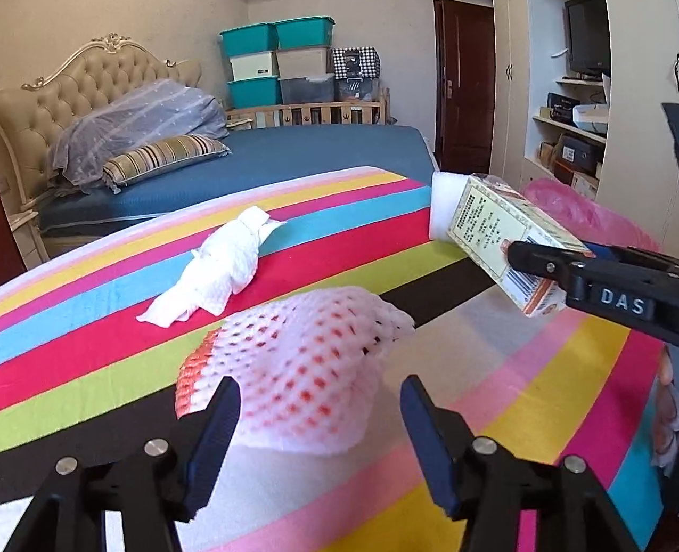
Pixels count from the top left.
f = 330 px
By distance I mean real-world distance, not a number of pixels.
Calculate the distance from point (338, 36) to point (570, 404). -> around 4.36 m
Need depth of point (295, 98) from the camera. -> around 3.06 m
Is point (570, 404) or point (157, 54) the nearer one? -> point (570, 404)
Distance from camera to point (338, 36) minus distance to point (113, 173): what is it? -> around 2.18 m
Checking: how far is point (562, 498) from my camera right now? -> around 0.05 m
Estimate the real-world distance between point (539, 84) and point (113, 173). -> around 2.44 m
What depth does the camera see point (539, 84) at? -> around 1.58 m
What's the straight distance from point (295, 98) over to point (562, 498)? -> around 3.60 m
